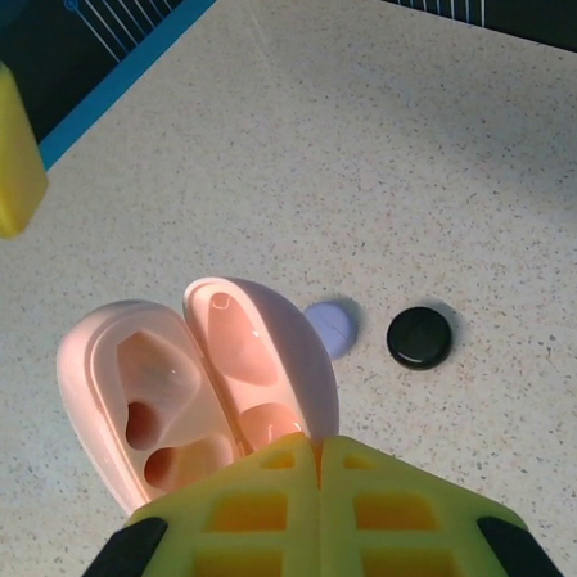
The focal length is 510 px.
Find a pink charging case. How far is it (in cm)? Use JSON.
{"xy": [172, 397], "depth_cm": 9.1}
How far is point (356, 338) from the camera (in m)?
0.409
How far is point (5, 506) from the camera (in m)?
0.443
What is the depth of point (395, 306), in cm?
41.1
